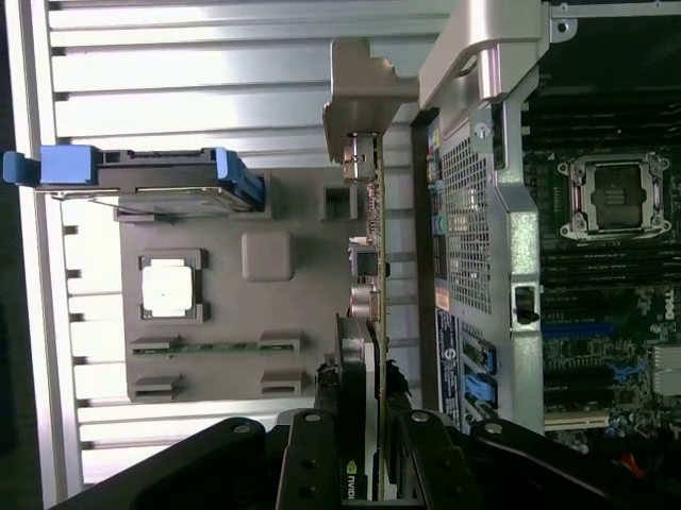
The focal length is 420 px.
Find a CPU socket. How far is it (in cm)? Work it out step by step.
Pixel: (615, 188)
Edge pixels: (569, 198), (662, 195)
Apparent size = sqrt((662 - 569)^2 + (198 - 195)^2) = 93 px
True size ≈ 8.5 cm
Distance from the camera = focal length * true size / apparent size = 420 * 8.5 / 93 = 38.4 cm
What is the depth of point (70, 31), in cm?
37.5
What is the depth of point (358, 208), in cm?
34.5
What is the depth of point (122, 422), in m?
0.385
